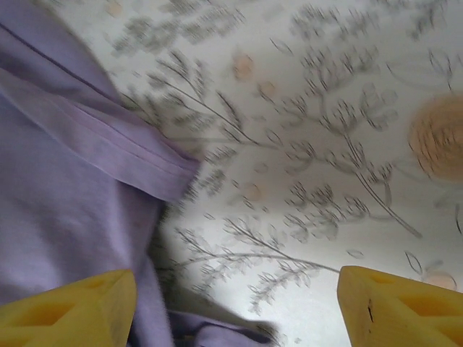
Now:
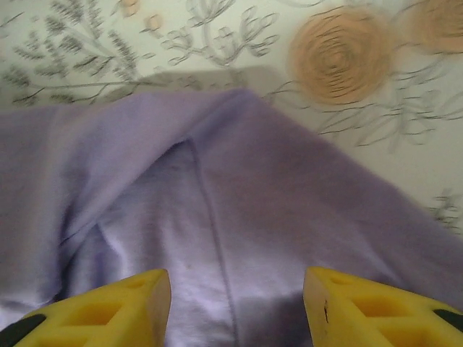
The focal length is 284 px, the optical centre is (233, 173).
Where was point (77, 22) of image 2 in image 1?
[182, 82]
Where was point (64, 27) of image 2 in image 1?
[167, 86]
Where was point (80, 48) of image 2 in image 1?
[183, 105]
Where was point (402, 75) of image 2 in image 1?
out of view
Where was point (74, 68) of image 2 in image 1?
[173, 123]
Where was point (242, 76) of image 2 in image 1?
[360, 147]
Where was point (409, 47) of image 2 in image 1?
out of view
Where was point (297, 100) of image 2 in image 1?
[419, 174]
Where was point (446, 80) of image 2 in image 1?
out of view
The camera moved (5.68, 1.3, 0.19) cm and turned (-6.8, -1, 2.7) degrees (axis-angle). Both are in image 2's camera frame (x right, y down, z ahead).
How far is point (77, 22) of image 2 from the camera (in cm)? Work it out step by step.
Match in image 1: (182, 82)
Lens distortion: small
With the camera's turn undone = (182, 82) rotated by (6.8, 1, -2.7) degrees = (180, 46)
Disparity in x = 180 - 77 = 103 px
Pixels from centre = 180 - 233 = -53 px
Depth = (focal length · move right - pixels from centre · move ahead) / disparity = (284 · 5.68 - (-53) · 0.19) / 103 = (1613.12 - (-10.07)) / 103 = 1623.19 / 103 = 15.8 cm
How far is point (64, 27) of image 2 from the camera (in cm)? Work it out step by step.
Match in image 1: (167, 86)
Lens distortion: small
With the camera's turn undone = (167, 86) rotated by (6.8, 1, -2.7) degrees = (164, 51)
Disparity in x = 164 - 64 = 100 px
Pixels from centre = 164 - 233 = -69 px
Depth = (focal length · move right - pixels from centre · move ahead) / disparity = (284 · 5.68 - (-69) · 0.19) / 100 = (1613.12 - (-13.11)) / 100 = 1626.23 / 100 = 16.3 cm
